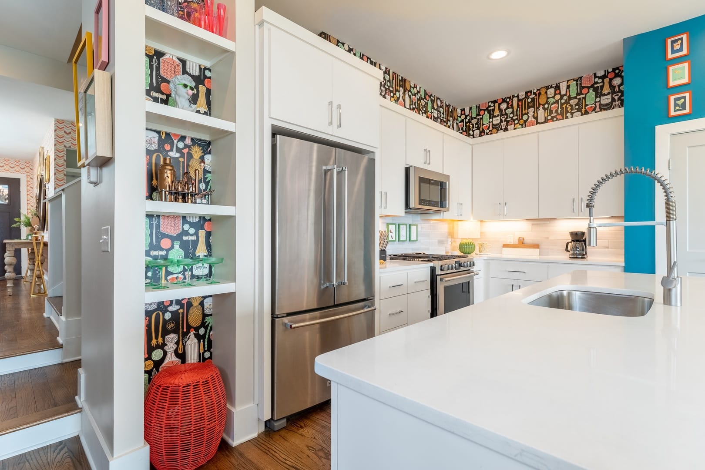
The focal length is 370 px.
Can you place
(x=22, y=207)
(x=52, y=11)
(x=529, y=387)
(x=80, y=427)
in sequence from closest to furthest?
(x=529, y=387)
(x=80, y=427)
(x=52, y=11)
(x=22, y=207)

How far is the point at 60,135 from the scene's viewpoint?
470 centimetres

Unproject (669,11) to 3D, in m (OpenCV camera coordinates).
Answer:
(2.45, -1.73, 2.88)

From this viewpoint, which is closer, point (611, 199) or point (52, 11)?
point (52, 11)

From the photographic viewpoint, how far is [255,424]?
7.01 ft

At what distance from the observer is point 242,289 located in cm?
209

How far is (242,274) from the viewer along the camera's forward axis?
2.09 m

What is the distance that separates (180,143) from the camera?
2191 mm

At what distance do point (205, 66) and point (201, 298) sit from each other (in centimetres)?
143

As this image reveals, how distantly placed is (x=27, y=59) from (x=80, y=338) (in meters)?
2.70

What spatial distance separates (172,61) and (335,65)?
1.02m

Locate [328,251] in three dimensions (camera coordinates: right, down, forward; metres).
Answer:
(-0.15, 0.11, 2.41)

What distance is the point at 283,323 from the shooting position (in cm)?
219

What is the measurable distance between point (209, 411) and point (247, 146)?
55.5 inches

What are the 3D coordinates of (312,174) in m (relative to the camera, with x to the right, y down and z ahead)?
(-0.25, -0.38, 2.34)

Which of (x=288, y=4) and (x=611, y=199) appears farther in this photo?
(x=611, y=199)

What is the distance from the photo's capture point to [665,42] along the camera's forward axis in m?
3.10

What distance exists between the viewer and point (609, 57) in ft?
11.8

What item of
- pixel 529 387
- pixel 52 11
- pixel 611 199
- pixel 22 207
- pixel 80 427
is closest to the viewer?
pixel 529 387

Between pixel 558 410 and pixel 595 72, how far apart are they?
4.49 metres

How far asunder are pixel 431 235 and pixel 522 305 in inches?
127

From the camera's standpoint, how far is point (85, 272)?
85.0 inches
